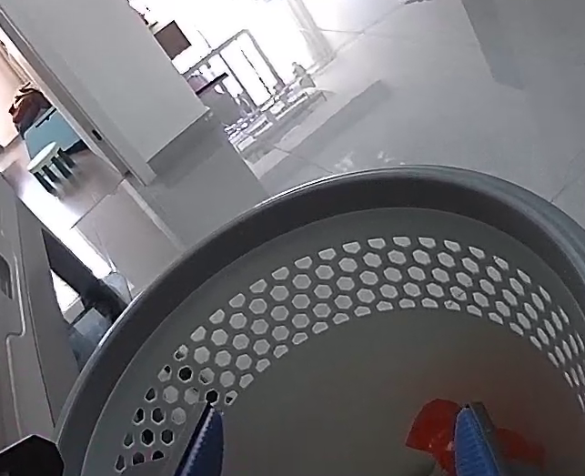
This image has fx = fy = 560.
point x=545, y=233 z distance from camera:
19 centimeters.
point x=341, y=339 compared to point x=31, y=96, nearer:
Point x=341, y=339.
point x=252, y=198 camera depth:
189 centimeters.
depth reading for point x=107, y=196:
267 centimeters.
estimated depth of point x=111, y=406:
27 centimeters.
